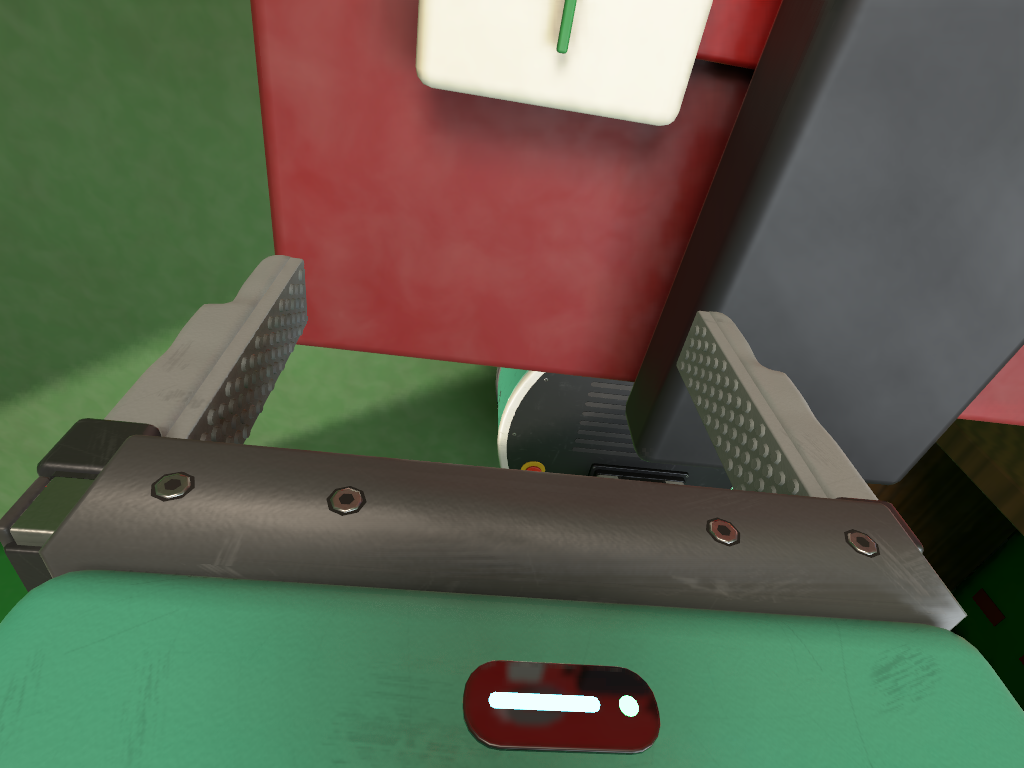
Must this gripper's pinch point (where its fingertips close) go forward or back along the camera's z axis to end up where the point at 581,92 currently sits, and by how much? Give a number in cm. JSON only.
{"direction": "forward", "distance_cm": 10.3}

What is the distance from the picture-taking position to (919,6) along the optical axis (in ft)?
0.71

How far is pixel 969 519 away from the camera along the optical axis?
5.339 ft

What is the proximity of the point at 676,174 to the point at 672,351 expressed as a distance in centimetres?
10.2

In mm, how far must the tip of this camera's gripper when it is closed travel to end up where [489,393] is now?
1159

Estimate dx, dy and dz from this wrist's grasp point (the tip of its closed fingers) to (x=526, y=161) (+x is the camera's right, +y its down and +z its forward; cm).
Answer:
(1.1, -10.5, 15.3)

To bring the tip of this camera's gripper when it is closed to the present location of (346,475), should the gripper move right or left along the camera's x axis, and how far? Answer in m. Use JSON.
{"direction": "left", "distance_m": 0.019}

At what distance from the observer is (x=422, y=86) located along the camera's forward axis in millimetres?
293

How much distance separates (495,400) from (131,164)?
836 mm

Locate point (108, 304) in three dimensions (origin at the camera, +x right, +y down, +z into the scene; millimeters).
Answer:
(-828, -163, 1154)

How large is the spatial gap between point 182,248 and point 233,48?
38.6cm

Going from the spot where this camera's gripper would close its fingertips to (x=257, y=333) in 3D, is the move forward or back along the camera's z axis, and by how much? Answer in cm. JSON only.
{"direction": "back", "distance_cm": 4.2}

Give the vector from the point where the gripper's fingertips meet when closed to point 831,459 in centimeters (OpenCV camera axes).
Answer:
(6.8, 3.5, -4.9)

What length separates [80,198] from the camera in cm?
102.6

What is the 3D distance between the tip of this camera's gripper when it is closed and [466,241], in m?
0.19

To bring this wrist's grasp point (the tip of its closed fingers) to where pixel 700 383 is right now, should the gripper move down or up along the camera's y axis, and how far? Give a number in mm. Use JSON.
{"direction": "down", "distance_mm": 20}

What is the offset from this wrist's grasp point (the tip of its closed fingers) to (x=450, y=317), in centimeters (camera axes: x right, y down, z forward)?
(-3.9, -2.4, 21.2)

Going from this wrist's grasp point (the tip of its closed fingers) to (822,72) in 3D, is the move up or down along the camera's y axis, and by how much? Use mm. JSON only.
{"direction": "up", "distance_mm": 108}

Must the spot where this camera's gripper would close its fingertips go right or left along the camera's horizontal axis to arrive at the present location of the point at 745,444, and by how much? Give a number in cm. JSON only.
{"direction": "right", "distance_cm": 5.7}

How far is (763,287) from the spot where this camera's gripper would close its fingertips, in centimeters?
18.9
